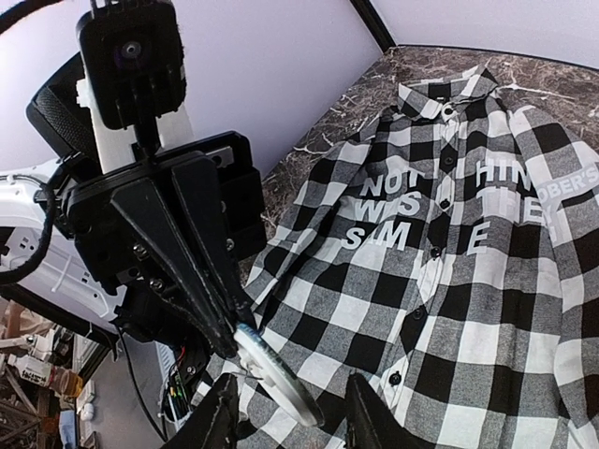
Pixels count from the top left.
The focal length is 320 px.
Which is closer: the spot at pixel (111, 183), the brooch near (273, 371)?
The brooch near (273, 371)

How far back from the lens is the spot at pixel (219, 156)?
6.3 inches

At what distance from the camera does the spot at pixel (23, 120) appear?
16.7 inches

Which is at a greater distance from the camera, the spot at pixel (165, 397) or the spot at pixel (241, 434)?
The spot at pixel (165, 397)

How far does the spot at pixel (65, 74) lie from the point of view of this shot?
5.8 inches

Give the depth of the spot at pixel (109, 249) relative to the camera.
5.5 inches

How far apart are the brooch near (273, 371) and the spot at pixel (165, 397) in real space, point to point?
20.3 inches

